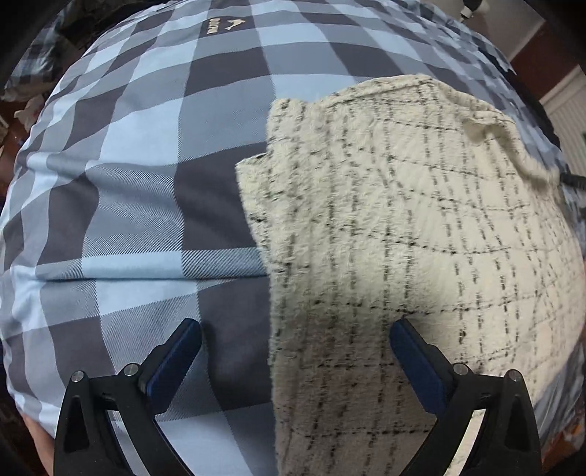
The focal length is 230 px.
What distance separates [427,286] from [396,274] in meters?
0.021

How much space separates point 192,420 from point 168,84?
286mm

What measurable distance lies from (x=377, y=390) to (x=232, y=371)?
0.081m

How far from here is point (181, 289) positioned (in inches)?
4.59

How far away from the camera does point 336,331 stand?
0.111m

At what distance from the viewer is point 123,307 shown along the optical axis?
109 mm

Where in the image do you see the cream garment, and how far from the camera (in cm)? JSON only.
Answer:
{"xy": [384, 237], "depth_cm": 11.9}

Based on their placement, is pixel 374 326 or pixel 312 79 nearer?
pixel 374 326

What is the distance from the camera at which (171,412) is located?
99 millimetres

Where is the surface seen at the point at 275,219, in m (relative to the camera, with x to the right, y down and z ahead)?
(-0.011, -0.017, 0.115)

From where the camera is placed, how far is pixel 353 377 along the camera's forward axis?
105 mm

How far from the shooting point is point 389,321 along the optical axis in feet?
0.365

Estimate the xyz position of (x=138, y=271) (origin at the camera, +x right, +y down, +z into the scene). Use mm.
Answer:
(-96, 11, 112)

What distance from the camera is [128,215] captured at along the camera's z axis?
118 mm

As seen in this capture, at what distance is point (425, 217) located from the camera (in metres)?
0.121

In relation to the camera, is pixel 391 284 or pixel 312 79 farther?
pixel 312 79

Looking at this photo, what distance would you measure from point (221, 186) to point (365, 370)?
13.4cm
